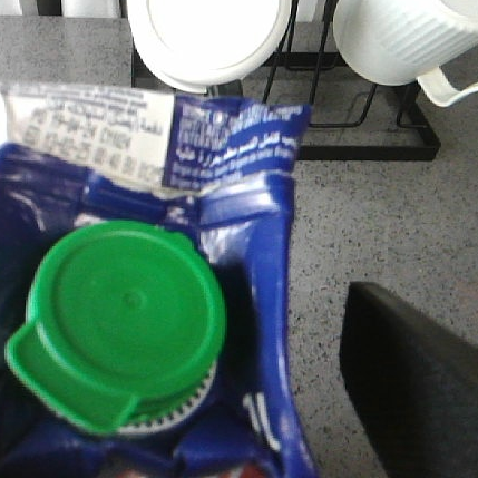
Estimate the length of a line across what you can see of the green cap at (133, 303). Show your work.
True span ≈ 3.4 cm
Edge pixels: (81, 430), (164, 229)
Span in the image = √((164 - 81)² + (430 - 229)²) = 217 px
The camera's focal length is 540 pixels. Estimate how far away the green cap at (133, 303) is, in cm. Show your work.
Distance from the camera = focal length · true span / span in the image = 540 · 3.4 / 217 = 8.5 cm
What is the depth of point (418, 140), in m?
0.420
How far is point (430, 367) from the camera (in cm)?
8.0
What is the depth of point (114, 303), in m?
0.083
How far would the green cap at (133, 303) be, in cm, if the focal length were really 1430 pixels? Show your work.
Distance from the camera = focal length · true span / span in the image = 1430 · 3.4 / 217 = 22.4 cm
